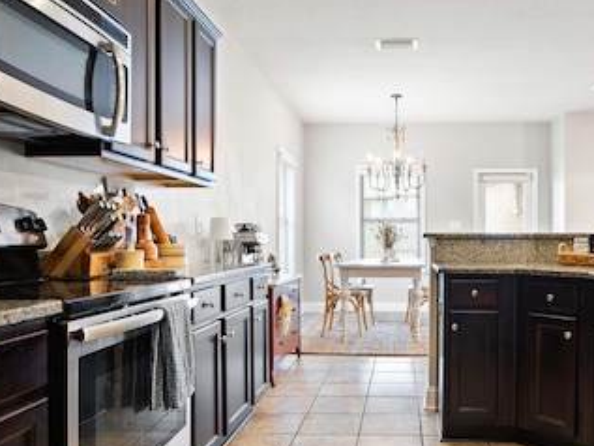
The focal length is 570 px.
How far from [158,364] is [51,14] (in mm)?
1073

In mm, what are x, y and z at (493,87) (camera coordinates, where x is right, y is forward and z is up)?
(2083, 5902, 1430)

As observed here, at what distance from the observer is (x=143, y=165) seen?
2.57 m

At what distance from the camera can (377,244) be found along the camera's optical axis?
805 cm

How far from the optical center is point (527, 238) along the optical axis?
3537 mm

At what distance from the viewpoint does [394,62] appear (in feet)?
16.8

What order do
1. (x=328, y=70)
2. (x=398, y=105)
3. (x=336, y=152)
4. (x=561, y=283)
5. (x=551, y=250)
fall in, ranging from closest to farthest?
(x=561, y=283) < (x=551, y=250) < (x=328, y=70) < (x=398, y=105) < (x=336, y=152)

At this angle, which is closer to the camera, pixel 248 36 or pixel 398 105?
pixel 248 36

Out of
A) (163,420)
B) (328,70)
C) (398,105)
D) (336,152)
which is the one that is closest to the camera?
(163,420)

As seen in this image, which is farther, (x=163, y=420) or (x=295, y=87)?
(x=295, y=87)

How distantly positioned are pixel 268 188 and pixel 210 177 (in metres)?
2.61

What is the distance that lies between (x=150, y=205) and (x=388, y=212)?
533cm

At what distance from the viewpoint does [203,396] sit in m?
2.54

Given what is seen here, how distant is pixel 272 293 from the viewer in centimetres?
415

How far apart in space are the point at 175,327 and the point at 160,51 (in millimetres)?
1399

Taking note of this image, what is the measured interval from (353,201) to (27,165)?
6088mm

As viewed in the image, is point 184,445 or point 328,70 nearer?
point 184,445

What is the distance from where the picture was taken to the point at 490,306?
9.32 ft

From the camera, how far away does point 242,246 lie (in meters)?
3.93

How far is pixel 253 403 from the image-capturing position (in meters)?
3.37

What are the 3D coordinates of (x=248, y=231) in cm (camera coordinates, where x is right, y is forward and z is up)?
(-32, 402, -6)

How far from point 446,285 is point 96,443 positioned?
6.14 ft

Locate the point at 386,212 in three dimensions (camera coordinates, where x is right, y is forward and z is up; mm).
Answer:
(1309, 8139, 145)
